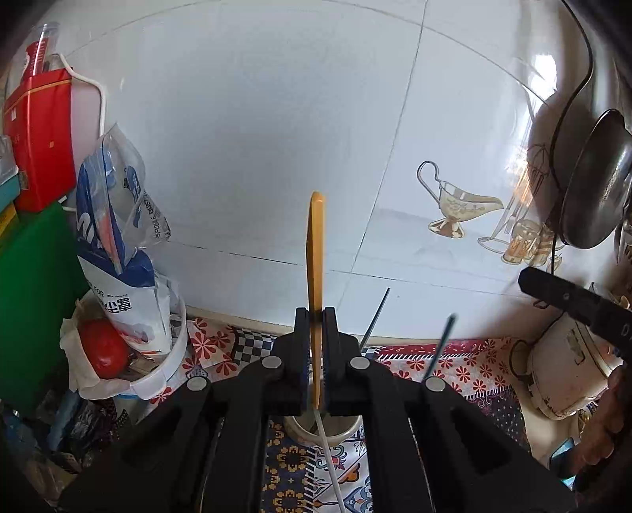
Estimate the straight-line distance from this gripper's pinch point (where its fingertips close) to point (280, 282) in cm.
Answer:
19.6

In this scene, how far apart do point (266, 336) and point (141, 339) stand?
0.657 feet

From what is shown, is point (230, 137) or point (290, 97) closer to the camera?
point (290, 97)

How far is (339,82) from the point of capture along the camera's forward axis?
17.7 cm

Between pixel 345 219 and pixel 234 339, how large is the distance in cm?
27.8

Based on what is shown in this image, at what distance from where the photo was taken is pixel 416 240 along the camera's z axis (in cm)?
27.4

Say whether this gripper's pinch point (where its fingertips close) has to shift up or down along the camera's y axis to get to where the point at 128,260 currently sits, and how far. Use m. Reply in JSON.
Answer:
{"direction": "up", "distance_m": 0.030}

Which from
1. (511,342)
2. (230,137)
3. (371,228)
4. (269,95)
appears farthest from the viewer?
(511,342)

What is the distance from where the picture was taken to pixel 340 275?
31.0 cm

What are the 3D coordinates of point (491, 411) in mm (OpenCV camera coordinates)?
(349, 314, 310)

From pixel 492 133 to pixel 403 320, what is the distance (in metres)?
0.299

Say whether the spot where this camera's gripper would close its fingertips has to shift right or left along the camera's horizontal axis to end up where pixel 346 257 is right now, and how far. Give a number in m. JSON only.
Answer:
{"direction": "right", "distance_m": 0.036}

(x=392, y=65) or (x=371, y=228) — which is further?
(x=371, y=228)

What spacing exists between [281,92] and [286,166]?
7.5 centimetres

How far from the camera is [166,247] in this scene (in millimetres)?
292

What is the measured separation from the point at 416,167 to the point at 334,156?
84mm

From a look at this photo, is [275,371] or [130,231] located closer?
[275,371]

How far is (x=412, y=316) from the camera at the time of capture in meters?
0.357

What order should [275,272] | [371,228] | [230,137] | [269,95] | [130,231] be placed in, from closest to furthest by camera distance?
[130,231] → [269,95] → [230,137] → [371,228] → [275,272]

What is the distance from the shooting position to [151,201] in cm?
21.3

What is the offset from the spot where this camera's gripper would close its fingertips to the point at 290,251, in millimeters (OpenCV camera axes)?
(-32, -37, 161)

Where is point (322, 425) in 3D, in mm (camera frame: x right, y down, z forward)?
(6, 193, 224)

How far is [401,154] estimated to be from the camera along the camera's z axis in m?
0.215

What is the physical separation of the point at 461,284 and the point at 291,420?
29.4cm

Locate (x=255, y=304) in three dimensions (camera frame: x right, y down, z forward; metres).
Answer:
(-0.092, 0.076, 0.351)

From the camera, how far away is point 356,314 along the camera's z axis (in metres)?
0.356

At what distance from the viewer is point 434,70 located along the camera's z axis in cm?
15.8
